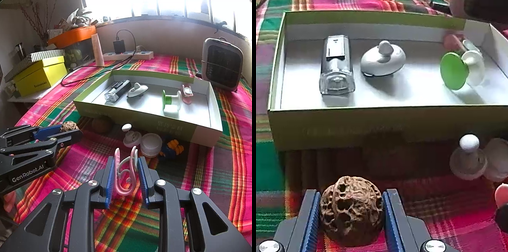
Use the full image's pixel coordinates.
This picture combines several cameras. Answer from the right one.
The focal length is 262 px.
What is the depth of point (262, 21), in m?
0.29
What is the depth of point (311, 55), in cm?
23.9
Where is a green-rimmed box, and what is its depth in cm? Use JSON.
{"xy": [393, 124], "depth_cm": 15.8}
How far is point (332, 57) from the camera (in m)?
0.20
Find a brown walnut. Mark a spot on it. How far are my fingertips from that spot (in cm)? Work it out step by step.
Where the fingertips would meet: pixel (350, 198), depth ≈ 13.1 cm
Brown walnut: pixel (351, 216), depth ≈ 10.0 cm
Ahead = object depth - fingertip depth = 10.0 - 13.1 = -3.1 cm
Right of the fingertips ≈ 0.0 cm
Down from the fingertips ≈ -0.1 cm
Total distance = sqrt(ahead^2 + right^2 + down^2) = sqrt((-3.1)^2 + 0.0^2 + (-0.1)^2) = 3.1 cm
